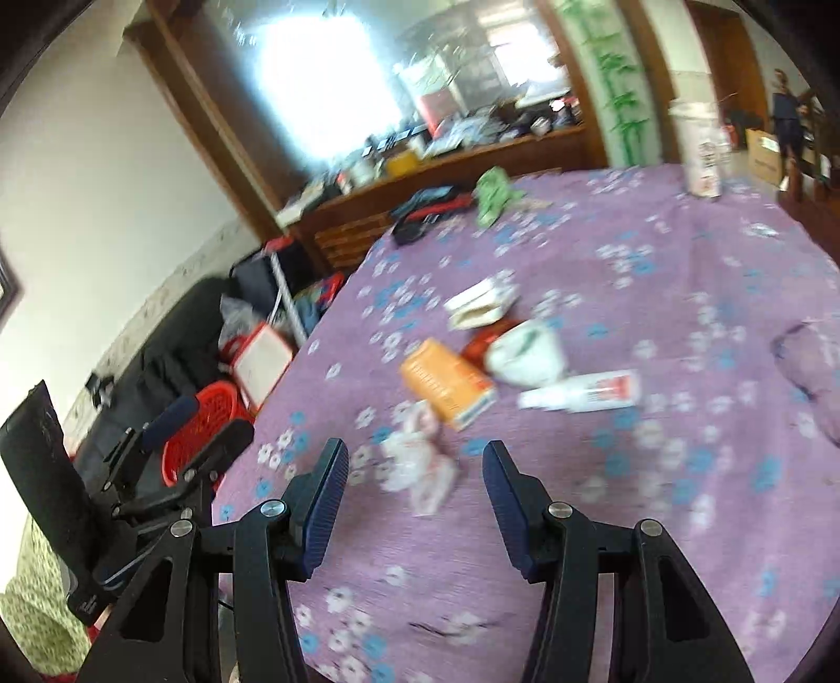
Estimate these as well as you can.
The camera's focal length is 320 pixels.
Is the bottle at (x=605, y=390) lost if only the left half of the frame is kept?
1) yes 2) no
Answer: 1
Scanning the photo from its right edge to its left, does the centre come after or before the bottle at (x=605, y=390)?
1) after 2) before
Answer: 1
